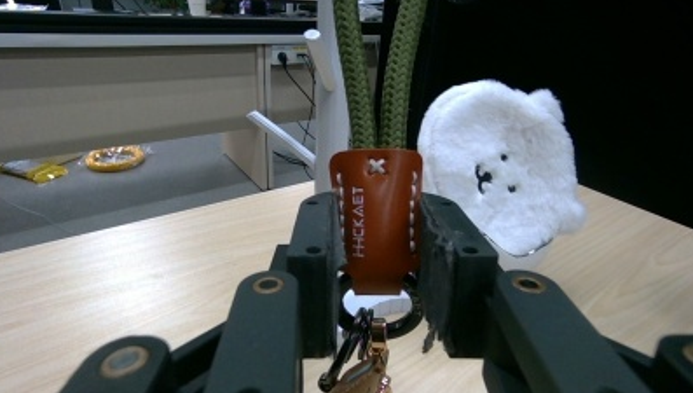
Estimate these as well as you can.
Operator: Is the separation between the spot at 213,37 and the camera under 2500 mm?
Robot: yes
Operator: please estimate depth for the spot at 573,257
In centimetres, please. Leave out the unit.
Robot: 40.4
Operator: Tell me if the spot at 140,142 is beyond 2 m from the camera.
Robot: no
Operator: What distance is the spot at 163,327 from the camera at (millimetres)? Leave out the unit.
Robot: 283
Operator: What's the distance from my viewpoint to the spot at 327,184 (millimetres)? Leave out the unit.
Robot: 234
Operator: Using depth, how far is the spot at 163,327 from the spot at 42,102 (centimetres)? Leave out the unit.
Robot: 125.5
